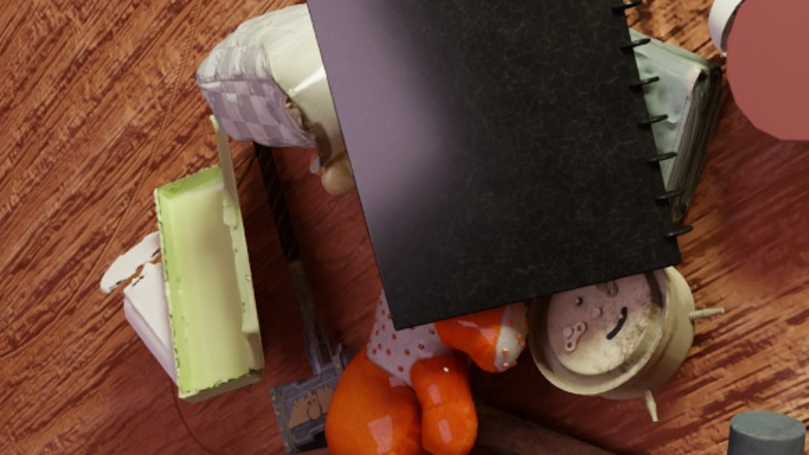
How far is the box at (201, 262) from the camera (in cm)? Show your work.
Edges: (216, 122), (248, 383)
Physical span ≈ 19.8 cm
Apparent span = sqrt((248 - 216)^2 + (383 - 122)^2) = 263 px
Focal length ≈ 1280 px
Distance = focal length * physical span / apparent span = 1280 * 19.8 / 263 = 96.4 cm
